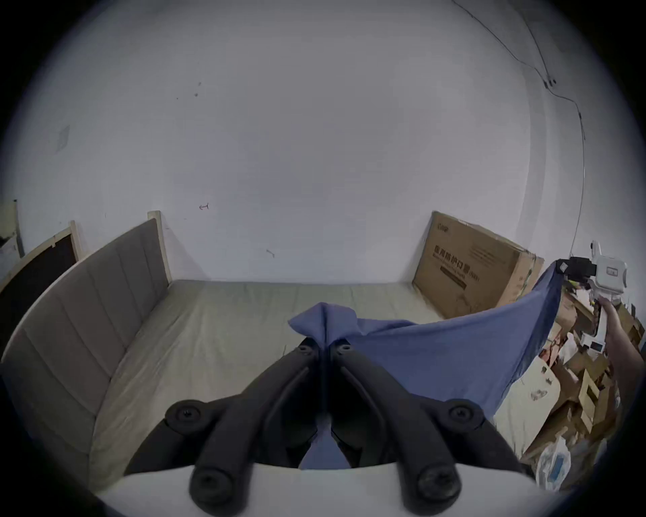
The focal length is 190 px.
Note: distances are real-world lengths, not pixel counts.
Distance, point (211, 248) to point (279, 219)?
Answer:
385 millimeters.
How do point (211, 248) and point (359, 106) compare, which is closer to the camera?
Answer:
Point (359, 106).
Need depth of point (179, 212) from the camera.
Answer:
750 millimeters.
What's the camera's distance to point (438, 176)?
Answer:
916 millimeters.
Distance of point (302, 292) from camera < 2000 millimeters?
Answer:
Yes.
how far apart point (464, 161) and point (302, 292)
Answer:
1270 millimeters.
